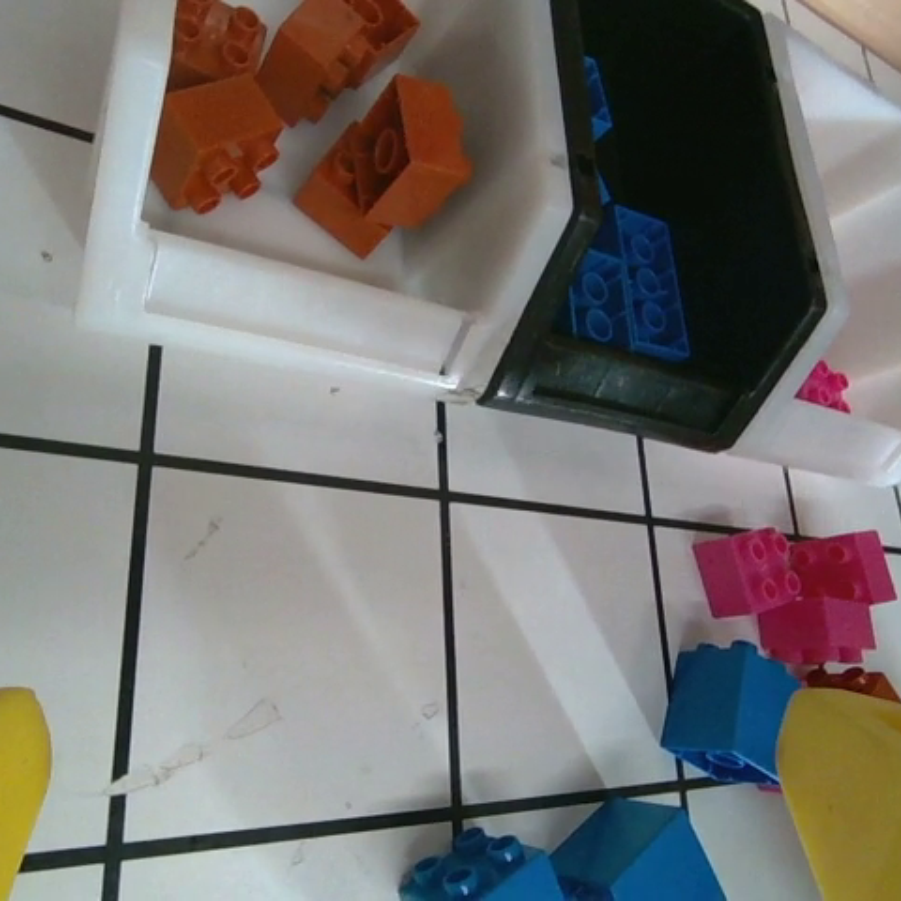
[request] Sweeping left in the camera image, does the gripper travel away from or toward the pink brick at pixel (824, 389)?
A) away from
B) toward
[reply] A) away from
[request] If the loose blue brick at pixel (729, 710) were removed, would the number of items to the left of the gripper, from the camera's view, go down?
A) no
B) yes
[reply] A) no
